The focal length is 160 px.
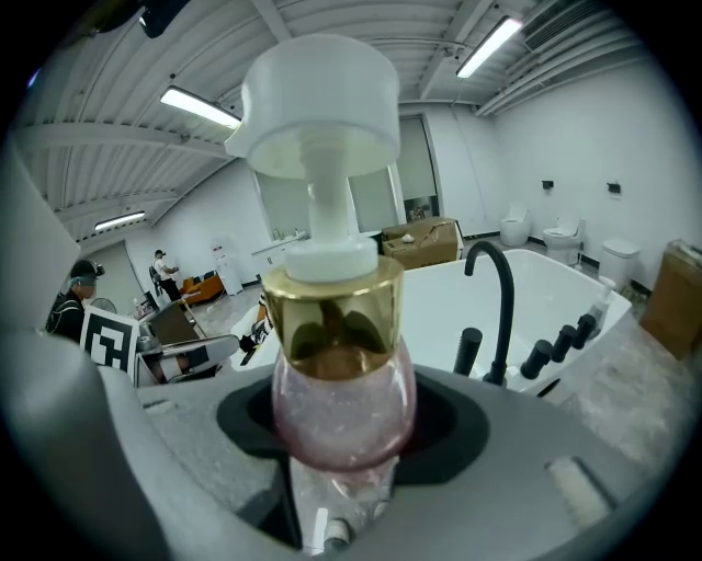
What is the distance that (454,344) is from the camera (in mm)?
842

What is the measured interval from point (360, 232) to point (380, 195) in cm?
80.4

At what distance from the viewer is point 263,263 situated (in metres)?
2.871

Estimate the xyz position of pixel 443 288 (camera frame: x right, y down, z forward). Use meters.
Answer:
(0.509, 0.050, 0.860)

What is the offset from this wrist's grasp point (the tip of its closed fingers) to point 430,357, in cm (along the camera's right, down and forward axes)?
(45.1, 39.3, 74.0)

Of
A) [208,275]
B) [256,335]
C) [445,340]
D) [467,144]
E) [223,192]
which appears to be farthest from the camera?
[208,275]

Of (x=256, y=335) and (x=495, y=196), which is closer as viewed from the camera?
(x=256, y=335)

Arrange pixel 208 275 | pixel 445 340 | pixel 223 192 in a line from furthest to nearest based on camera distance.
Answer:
pixel 208 275 > pixel 223 192 > pixel 445 340

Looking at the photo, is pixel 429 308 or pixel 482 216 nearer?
pixel 429 308

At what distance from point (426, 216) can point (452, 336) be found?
112.79 inches

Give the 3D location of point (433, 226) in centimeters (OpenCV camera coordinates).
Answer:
(86.3, -56.9, 161.9)

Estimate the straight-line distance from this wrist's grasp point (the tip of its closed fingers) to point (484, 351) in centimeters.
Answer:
89.3

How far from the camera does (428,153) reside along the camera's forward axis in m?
2.538

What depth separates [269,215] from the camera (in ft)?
10.210

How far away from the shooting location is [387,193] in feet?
9.455

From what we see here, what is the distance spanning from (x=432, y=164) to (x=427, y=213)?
946 mm

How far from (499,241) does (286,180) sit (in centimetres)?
426.5

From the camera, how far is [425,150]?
2517 mm

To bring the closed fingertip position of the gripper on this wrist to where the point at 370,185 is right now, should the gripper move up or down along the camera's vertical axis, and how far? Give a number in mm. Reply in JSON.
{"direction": "up", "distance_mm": 1808}

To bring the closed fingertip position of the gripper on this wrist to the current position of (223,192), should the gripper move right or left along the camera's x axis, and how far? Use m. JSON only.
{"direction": "left", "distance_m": 2.776}

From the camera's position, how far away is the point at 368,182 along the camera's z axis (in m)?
2.824

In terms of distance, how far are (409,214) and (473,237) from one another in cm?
141.9

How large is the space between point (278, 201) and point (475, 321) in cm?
360.4

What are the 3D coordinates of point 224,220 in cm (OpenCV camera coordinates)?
(-284.3, -131.0, 303.6)

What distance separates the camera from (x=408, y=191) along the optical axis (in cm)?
285.4

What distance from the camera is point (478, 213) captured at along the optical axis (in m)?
2.711
